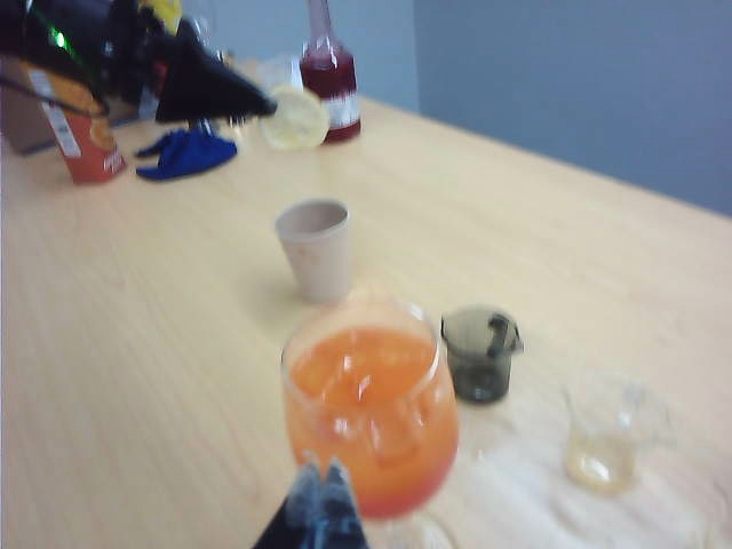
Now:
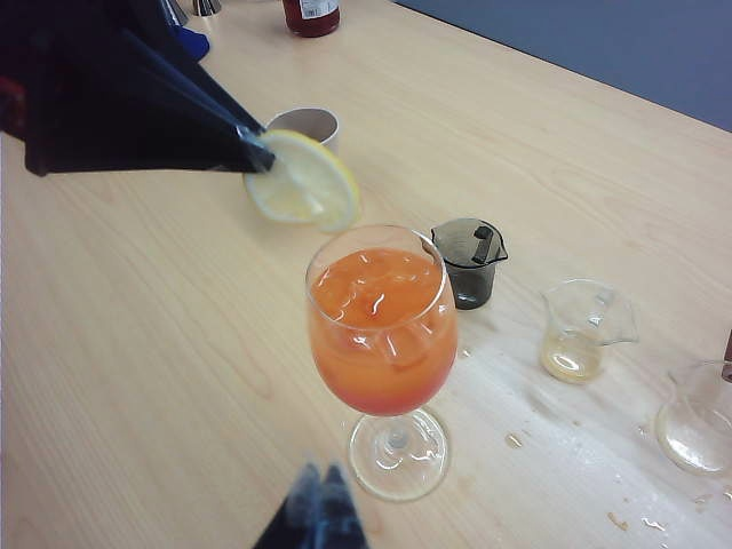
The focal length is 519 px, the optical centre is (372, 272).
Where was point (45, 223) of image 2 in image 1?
[55, 311]
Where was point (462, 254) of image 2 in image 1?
[475, 346]
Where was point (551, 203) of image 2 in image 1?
[570, 294]
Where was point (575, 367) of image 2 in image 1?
[605, 475]
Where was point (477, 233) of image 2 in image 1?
[491, 325]
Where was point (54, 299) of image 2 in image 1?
[50, 387]
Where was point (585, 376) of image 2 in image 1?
[617, 486]
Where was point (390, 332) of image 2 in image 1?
[375, 418]
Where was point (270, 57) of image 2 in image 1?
[292, 159]
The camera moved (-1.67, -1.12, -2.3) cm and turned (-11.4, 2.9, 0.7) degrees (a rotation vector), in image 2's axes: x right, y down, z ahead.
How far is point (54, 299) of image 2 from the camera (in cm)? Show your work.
In image 1: (50, 387)
Lens distortion: small
With the camera's turn undone = (50, 387) rotated by (11.4, -2.9, -0.7) degrees = (22, 288)
Disparity in x = 22 − 54 = -32 px
Pixels from centre = 22 − 372 = -350 px
Depth = (focal length × move right − pixels from centre × move ahead) / disparity = (519 × (-1.67) − (-350) × (-2.3)) / (-32) = (-866.73 − 805) / (-32) = -1671.73 / (-32) = 52.2 cm
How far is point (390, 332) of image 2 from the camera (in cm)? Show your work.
In image 1: (375, 418)
Lens distortion: small
With the camera's turn undone = (375, 418) rotated by (11.4, -2.9, -0.7) degrees = (350, 311)
Disparity in x = 350 − 390 = -40 px
Pixels from centre = 350 − 372 = -22 px
Depth = (focal length × move right − pixels from centre × move ahead) / disparity = (519 × (-1.67) − (-22) × (-2.3)) / (-40) = (-866.73 − 50.6) / (-40) = -917.33 / (-40) = 22.9 cm
